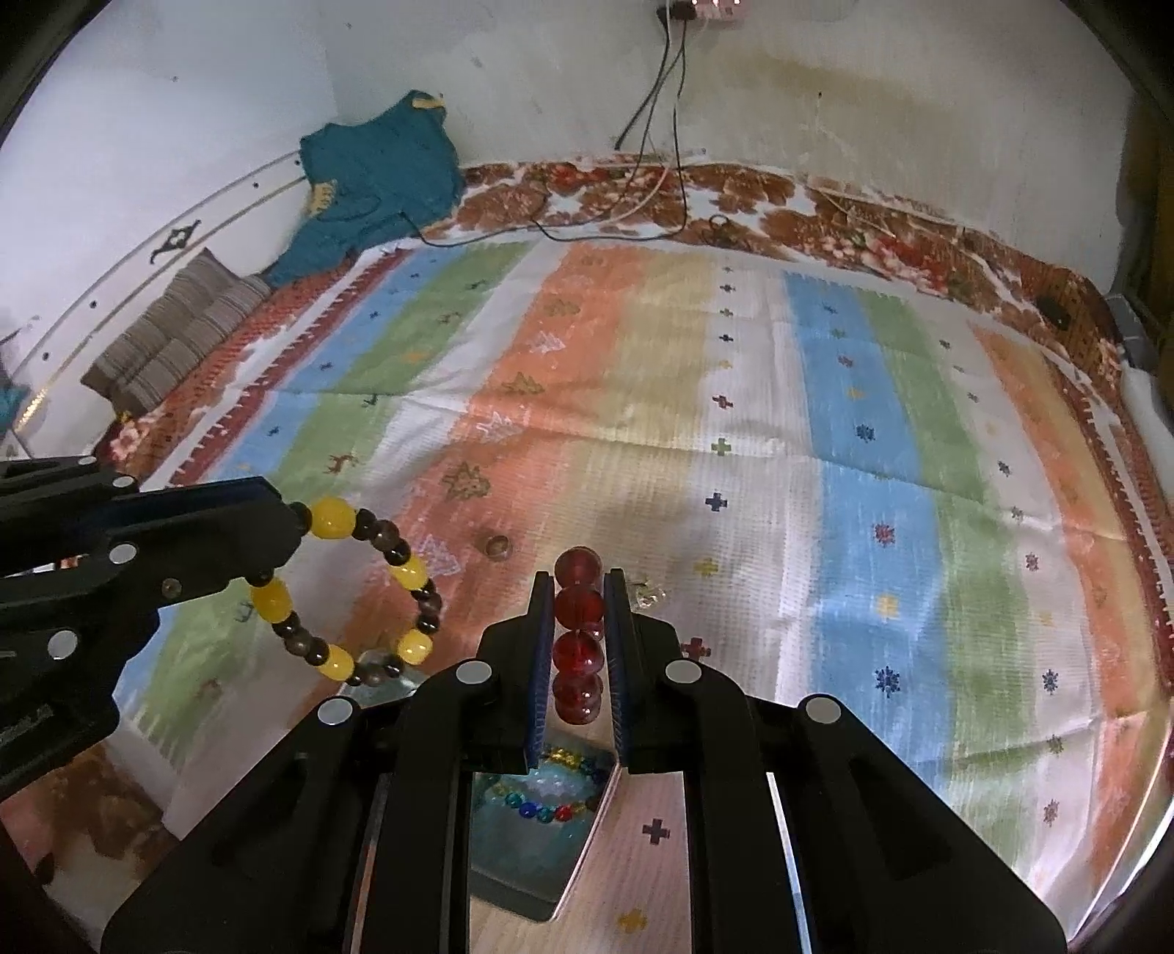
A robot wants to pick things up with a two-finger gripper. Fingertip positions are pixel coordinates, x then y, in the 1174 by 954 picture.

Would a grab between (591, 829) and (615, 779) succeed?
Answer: No

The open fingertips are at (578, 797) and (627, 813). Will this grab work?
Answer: Yes

